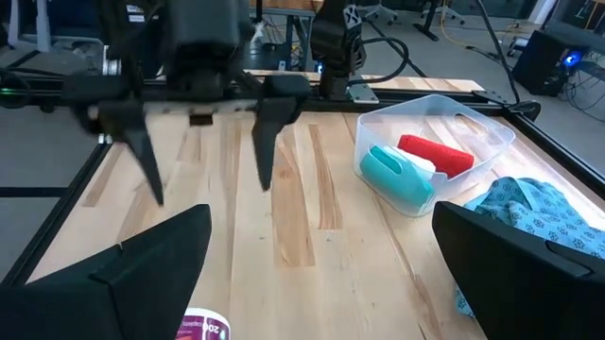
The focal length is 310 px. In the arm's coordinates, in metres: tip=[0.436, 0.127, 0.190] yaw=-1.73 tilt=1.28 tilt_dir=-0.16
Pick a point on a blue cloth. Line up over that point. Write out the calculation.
Blue cloth: pixel (527, 212)
Where the gripper would land: below the picture
Offset right in the picture ≈ 0.203 m
Offset up in the picture ≈ 0.125 m
Picture right, in the arm's axes = (cos(yaw), sin(yaw)) = (cos(-1.73), sin(-1.73)) = (-0.159, -0.987)
Picture up, in the arm's axes = (-sin(yaw), cos(yaw)) = (0.987, -0.159)
Move = offset right × picture right + offset up × picture up = 0.203 × (-0.159, -0.987) + 0.125 × (0.987, -0.159) = (0.091, -0.220) m
Target = tip + move = (0.436, 0.127) + (0.091, -0.220) = (0.527, -0.093) m
Distance to move = √(0.091² + (-0.220)²) = 0.238 m
Lined up before the move (within 0.02 m)? 0.238 ≥ 0.02, so no
